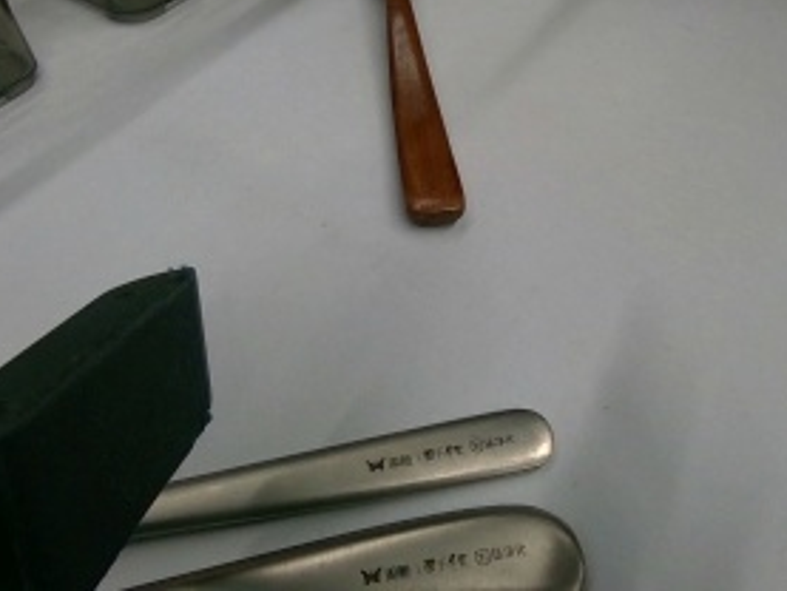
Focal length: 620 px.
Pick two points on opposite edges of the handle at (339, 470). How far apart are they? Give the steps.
Actual span ~ 1.0 cm
Endpoints: (335, 448), (346, 504)
Span in the image = sqrt((346 - 335)**2 + (504 - 448)**2) = 57 px
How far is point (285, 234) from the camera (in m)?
0.15
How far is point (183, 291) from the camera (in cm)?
7.4
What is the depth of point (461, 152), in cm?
18.0
